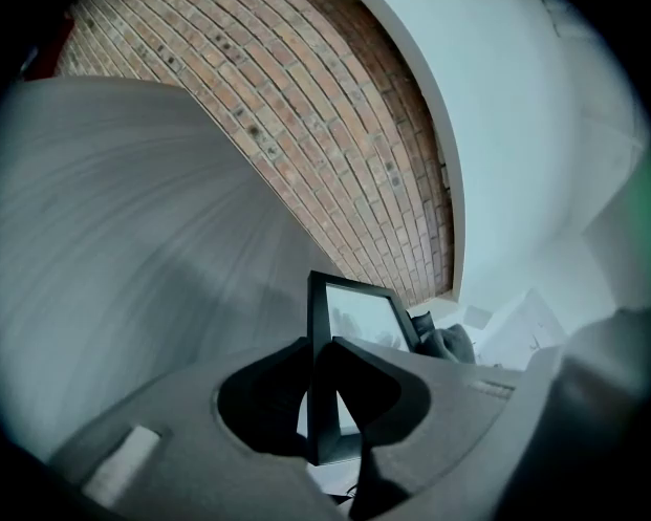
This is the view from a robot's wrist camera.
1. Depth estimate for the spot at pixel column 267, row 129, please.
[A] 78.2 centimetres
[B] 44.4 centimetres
B
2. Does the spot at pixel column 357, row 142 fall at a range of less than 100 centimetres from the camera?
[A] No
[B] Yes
B
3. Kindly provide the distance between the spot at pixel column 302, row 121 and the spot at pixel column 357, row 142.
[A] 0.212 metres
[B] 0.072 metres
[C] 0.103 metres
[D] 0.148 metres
A
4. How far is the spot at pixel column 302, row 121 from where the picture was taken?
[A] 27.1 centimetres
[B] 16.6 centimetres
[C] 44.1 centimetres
C
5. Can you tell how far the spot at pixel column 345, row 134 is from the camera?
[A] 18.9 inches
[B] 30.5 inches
A
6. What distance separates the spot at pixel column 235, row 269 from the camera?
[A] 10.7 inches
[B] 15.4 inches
A
